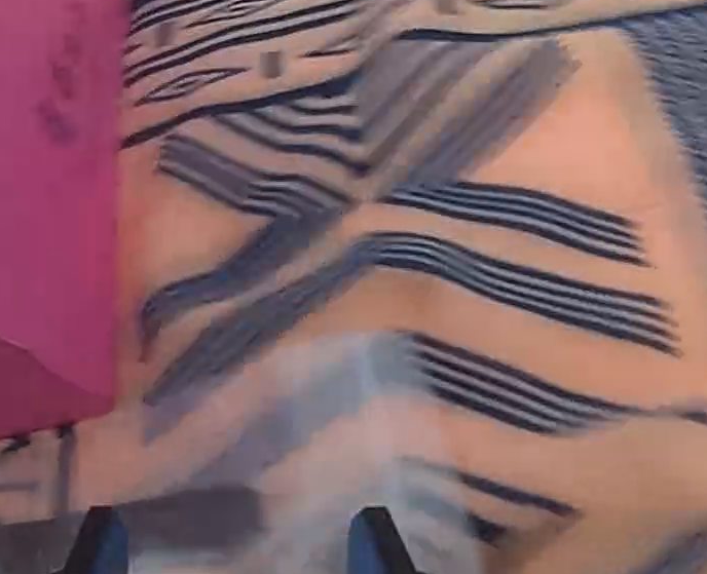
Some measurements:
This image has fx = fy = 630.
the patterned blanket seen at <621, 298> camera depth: 15 centimetres.
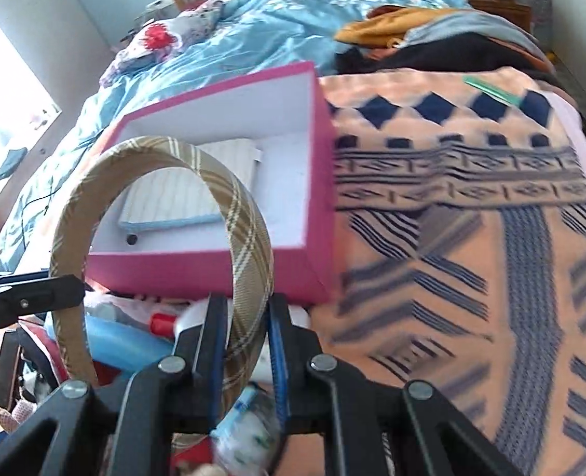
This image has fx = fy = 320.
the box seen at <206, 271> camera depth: 25 centimetres.
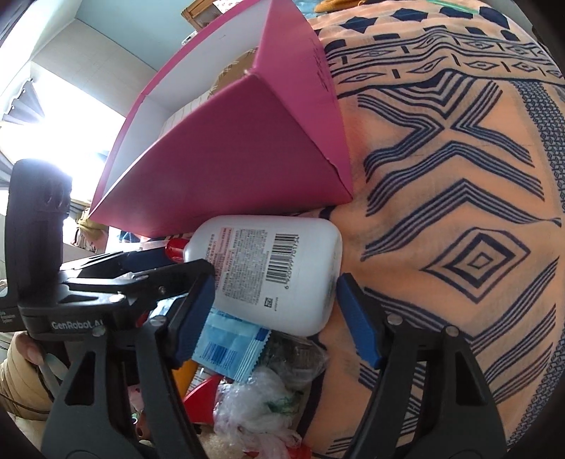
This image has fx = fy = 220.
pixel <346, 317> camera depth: 9 centimetres.
